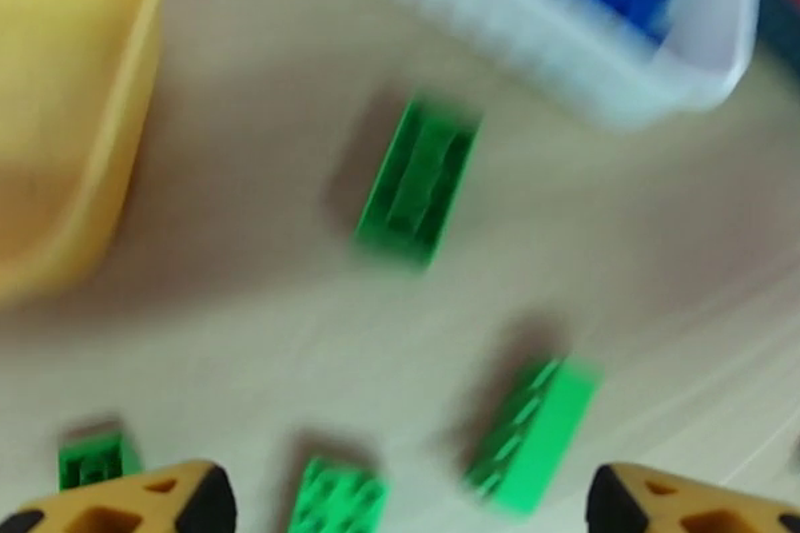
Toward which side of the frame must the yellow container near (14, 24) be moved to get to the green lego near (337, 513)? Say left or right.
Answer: right
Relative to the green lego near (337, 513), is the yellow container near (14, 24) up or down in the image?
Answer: up
